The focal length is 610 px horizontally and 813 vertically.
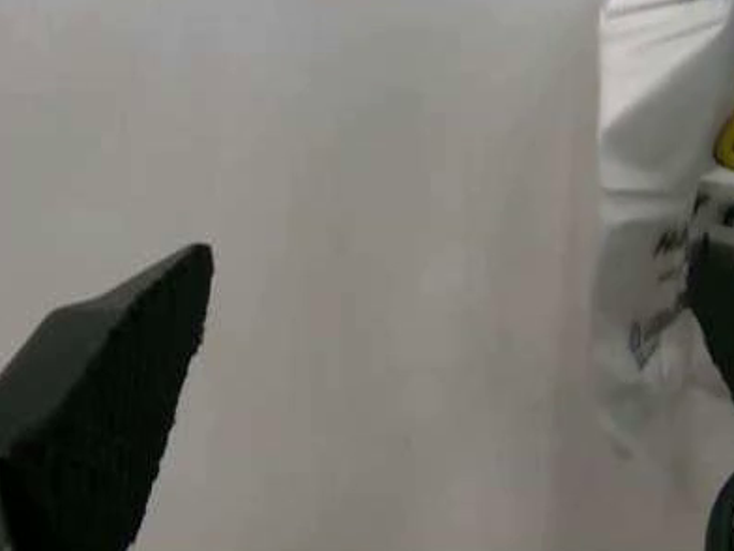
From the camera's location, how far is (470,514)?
497 millimetres

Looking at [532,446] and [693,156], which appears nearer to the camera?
[693,156]

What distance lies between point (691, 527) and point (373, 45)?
39.3 cm

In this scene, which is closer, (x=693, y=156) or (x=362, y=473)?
(x=693, y=156)

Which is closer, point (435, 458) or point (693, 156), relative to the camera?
point (693, 156)

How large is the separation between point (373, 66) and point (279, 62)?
6.4 cm

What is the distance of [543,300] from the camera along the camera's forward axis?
1.481 feet

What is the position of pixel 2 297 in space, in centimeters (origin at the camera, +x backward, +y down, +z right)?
(-47.0, 1.2, -27.3)

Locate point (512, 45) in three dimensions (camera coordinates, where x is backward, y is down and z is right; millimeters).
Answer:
(-409, -117, 100)

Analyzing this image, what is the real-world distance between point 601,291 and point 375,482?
0.703 feet

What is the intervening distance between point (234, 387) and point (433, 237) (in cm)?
17.7

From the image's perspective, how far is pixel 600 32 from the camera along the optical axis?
0.369m

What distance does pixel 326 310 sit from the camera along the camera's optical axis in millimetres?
461

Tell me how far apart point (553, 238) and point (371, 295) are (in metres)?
0.137

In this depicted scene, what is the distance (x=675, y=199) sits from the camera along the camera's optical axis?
38.9cm

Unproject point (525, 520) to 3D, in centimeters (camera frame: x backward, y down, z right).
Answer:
(-49.6, 15.0, 13.1)

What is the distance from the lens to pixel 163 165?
1.441 feet

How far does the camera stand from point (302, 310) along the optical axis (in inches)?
18.17

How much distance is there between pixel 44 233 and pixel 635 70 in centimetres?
41.7

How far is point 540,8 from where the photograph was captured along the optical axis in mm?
402

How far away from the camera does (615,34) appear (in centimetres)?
36.4
